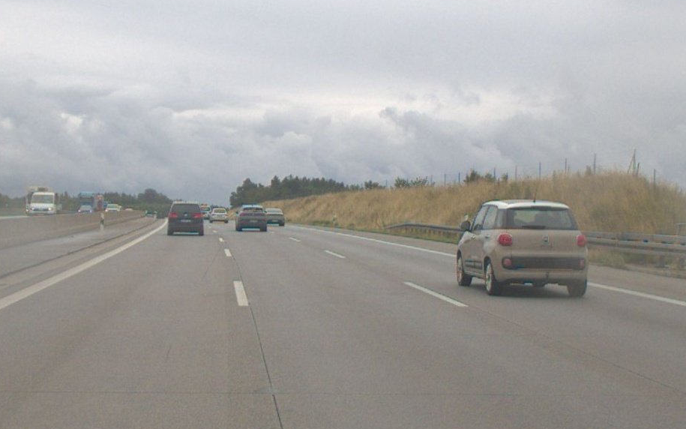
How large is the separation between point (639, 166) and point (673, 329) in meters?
43.2

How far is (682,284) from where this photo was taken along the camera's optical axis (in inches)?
1021

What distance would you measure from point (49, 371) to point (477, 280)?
13.1 metres

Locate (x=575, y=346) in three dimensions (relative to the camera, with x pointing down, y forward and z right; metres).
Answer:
(1.42, 13.92, 2.63)

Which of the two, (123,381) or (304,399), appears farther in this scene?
(123,381)

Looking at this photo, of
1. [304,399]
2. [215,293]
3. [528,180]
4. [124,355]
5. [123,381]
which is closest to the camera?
[304,399]

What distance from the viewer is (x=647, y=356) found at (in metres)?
13.0

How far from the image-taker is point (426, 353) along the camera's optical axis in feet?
42.6

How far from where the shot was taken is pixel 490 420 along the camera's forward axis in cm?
897

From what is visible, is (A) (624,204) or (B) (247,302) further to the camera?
(A) (624,204)

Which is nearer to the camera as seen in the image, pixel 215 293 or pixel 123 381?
pixel 123 381

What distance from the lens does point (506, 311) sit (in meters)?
18.4

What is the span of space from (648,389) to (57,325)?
782 cm

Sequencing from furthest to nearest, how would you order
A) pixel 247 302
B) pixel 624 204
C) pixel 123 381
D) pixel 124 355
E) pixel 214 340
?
1. pixel 624 204
2. pixel 247 302
3. pixel 214 340
4. pixel 124 355
5. pixel 123 381

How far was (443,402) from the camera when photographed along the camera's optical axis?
9.71m

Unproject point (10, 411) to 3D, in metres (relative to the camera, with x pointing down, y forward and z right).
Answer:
(1.41, 8.99, -2.50)

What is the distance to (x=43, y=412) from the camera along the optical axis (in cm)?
884

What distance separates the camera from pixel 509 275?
20.6m

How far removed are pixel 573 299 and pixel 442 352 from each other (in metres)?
8.59

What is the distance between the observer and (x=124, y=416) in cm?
876

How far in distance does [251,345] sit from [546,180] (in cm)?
5854

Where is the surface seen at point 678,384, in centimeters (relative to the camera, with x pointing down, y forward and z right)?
(145, 1102, 299)

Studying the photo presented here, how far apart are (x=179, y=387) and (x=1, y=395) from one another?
148 cm
